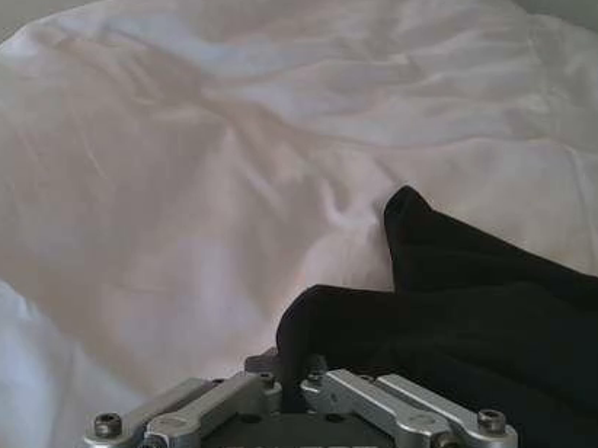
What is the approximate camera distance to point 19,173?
0.26m

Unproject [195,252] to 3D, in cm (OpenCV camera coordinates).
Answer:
(-5.5, 1.5, 30.2)

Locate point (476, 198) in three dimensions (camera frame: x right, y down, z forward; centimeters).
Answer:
(14.1, -2.0, 47.5)

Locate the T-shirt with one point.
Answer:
(553, 342)

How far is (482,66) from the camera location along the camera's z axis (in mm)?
766

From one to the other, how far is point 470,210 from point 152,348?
296 millimetres

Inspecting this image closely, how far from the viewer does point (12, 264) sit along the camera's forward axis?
22.8cm

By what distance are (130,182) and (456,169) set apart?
0.982 ft

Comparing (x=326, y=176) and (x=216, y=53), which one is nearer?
(x=326, y=176)

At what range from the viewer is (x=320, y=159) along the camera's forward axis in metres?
0.46

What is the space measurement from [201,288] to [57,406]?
3.76 inches

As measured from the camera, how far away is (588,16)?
303.4cm

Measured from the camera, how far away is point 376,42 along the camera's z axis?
0.71m

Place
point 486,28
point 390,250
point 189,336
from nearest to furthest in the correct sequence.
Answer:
point 189,336 → point 390,250 → point 486,28

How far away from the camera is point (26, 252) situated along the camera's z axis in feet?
0.78

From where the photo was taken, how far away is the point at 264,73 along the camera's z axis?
1.755ft

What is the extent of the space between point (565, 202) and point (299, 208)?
0.26 metres

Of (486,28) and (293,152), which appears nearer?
(293,152)
